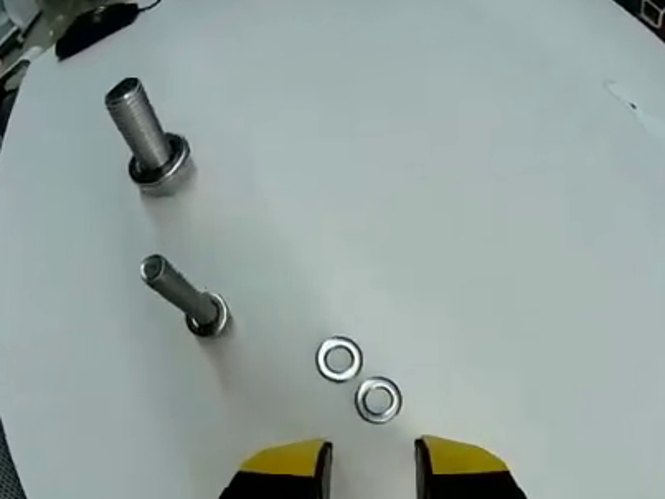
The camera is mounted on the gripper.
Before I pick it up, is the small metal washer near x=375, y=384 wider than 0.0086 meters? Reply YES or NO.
YES
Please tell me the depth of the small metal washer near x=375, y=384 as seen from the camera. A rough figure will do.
14 centimeters
